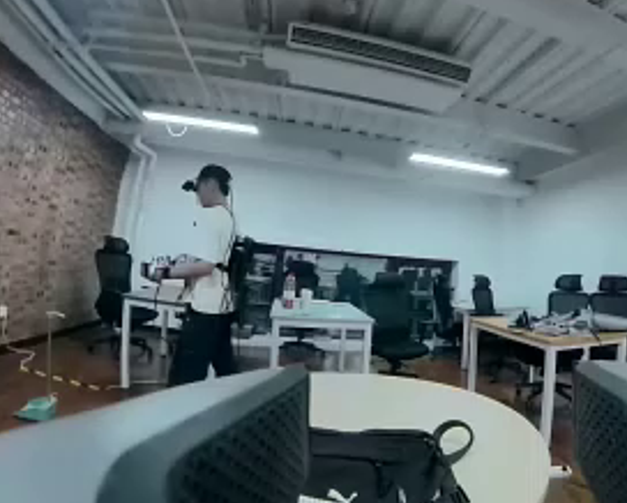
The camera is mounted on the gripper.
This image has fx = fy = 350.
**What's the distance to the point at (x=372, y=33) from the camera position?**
I'd say 2.50 metres.

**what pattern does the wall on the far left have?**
a brick pattern

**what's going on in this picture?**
a person wearing gear on their head and body stands in an office with tables, black chairs and a bag on a round table up front.

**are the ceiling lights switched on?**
yes, they're on

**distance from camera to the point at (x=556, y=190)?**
Approximately 3.70 metres.

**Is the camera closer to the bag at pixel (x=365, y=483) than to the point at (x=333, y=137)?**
Yes

